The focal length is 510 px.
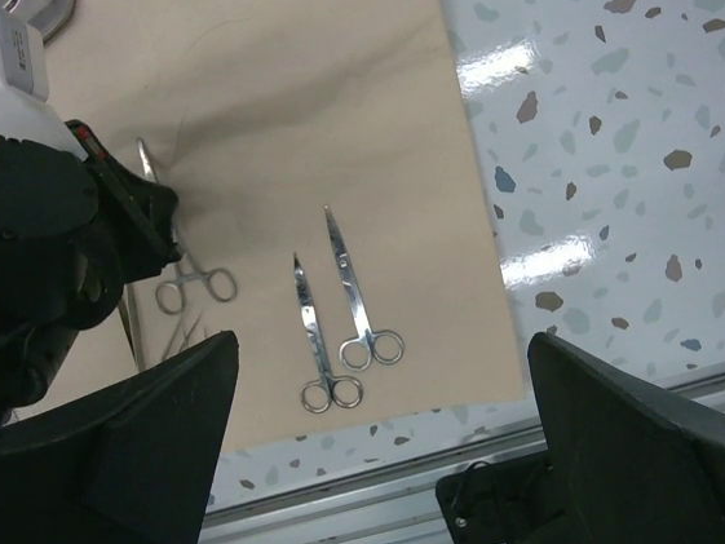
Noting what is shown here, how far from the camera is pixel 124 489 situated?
87 mm

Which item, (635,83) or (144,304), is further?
(144,304)

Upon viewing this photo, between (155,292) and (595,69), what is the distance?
37.8 centimetres

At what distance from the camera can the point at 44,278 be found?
0.204 metres

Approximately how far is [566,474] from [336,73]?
328mm

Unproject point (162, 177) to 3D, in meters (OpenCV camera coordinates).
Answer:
(-0.156, -0.074, 0.406)

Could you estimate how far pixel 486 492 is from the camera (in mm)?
418

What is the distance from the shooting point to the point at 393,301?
0.402 meters

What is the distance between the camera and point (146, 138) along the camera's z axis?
40.0 cm

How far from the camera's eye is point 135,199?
0.305 metres

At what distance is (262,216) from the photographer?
1.319ft

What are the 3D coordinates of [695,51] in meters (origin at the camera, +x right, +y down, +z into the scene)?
(0.229, -0.152, 0.339)

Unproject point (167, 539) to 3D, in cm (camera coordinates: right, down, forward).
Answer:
(-3.9, 5.4, 10.3)

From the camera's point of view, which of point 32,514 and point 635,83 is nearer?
point 32,514

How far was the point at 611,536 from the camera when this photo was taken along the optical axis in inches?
3.65

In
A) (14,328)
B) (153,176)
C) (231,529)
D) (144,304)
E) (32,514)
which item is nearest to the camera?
(32,514)

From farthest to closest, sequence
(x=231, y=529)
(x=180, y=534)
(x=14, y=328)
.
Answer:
(x=231, y=529) → (x=14, y=328) → (x=180, y=534)

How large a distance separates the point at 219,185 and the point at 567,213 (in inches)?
10.50

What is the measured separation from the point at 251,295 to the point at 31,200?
0.232 m

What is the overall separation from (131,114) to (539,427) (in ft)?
1.339

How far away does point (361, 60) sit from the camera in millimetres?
369

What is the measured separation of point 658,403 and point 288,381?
1.200 ft

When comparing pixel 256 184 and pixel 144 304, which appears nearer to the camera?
pixel 256 184
